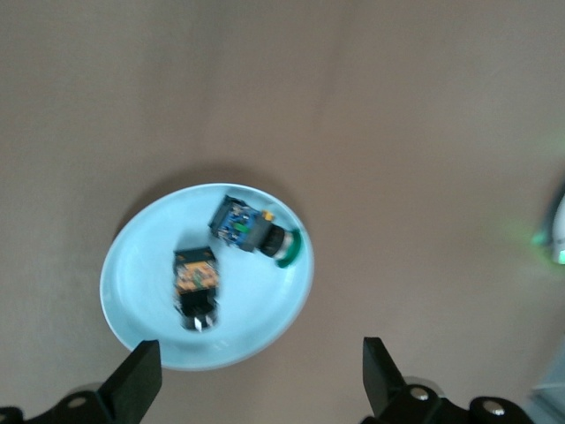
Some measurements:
how far sideways is the blue plate at (261, 296) from the tool tip
Answer in cm. Tell me briefly. 1.4 centimeters to the left or so.
tcp to the blue plate at (261, 296) along the approach axis, how far
Answer in cm. Tell me briefly. Estimated 18.3 centimeters.
